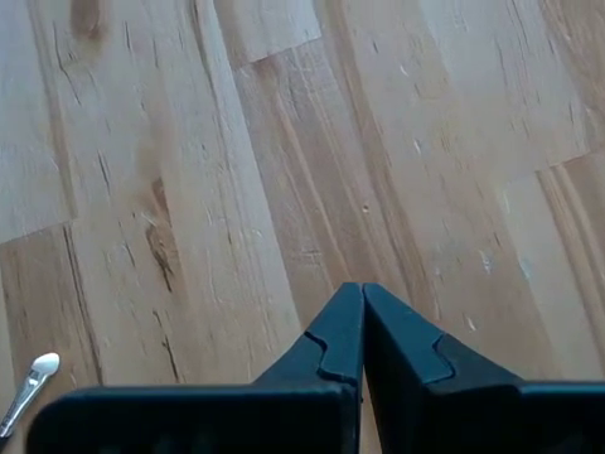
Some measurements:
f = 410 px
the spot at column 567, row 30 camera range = 16.0 centimetres
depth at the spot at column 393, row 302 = 9.1 centimetres
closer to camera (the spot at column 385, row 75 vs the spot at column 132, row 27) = The spot at column 385, row 75
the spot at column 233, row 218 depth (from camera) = 17.9 centimetres
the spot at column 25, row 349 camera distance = 19.2 centimetres
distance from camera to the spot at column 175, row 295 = 17.9 centimetres
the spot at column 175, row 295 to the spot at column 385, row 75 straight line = 13.1 centimetres
